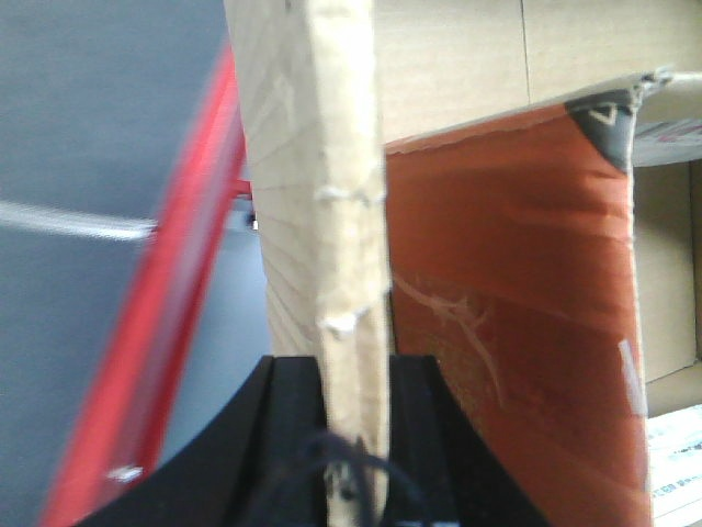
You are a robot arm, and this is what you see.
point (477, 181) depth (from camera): 152 mm.
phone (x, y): No phone visible.
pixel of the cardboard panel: (336, 165)
